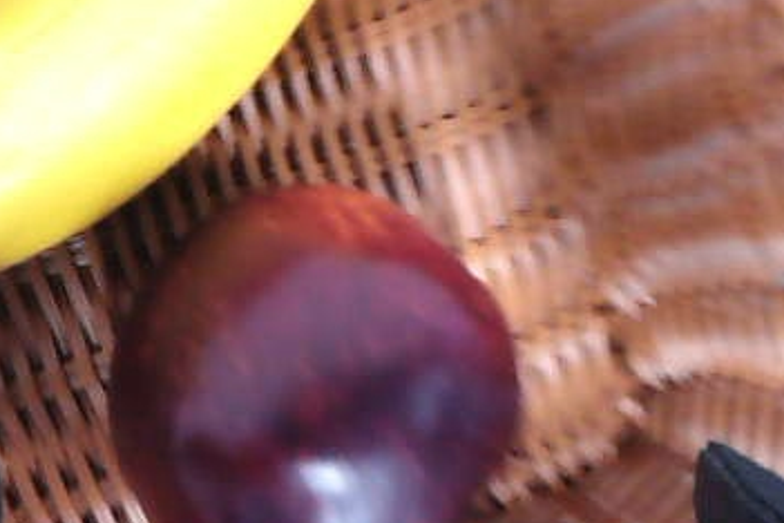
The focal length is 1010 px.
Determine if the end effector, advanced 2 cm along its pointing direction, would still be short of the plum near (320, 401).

nope

